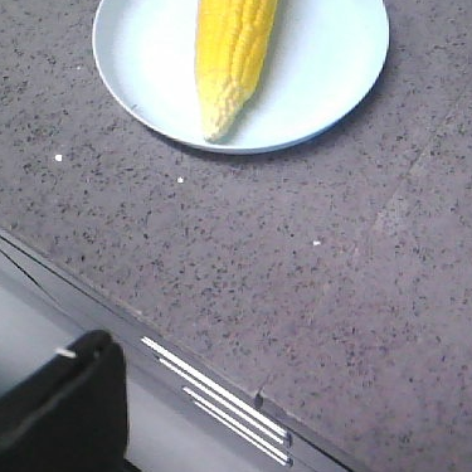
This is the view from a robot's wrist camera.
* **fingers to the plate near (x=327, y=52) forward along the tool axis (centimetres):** 32
